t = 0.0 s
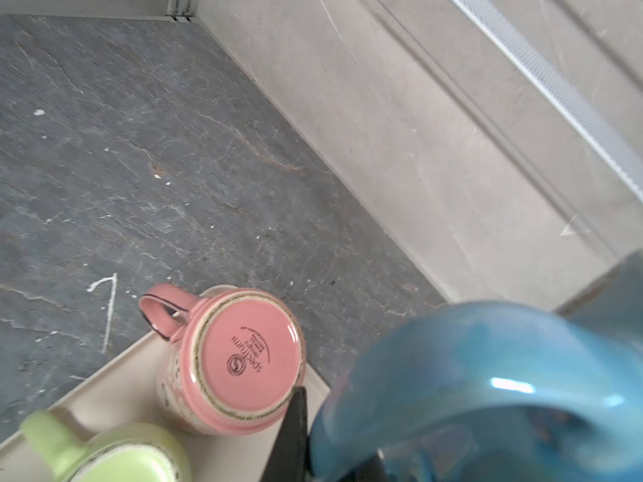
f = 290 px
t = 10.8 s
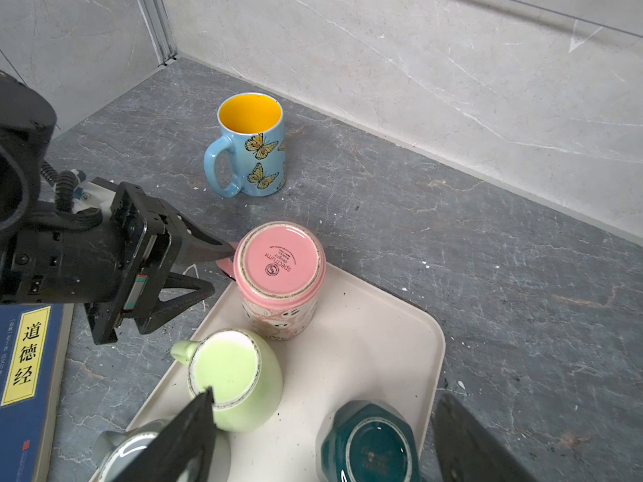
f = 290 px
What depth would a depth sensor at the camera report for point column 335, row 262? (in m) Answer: 0.409
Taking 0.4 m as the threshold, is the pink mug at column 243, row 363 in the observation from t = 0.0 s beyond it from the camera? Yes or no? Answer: No.
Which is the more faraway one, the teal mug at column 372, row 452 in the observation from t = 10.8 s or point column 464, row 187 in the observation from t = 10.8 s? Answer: point column 464, row 187 in the observation from t = 10.8 s
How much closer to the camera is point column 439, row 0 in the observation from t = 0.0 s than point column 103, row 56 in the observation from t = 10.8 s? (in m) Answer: 0.209
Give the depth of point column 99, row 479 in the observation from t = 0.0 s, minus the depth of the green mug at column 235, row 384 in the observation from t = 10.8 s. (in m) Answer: -0.085
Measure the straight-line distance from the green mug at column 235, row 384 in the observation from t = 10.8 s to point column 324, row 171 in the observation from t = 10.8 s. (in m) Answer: 0.351
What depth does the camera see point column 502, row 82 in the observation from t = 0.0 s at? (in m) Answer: 0.375
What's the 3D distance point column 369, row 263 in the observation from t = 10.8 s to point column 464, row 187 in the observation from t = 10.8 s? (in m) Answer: 0.233
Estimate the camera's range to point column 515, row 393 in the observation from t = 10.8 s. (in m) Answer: 0.335
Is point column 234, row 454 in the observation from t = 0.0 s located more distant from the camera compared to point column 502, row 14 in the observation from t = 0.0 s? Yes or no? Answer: No.
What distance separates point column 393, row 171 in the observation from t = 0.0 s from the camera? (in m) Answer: 0.509
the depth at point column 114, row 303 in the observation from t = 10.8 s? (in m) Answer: 0.202
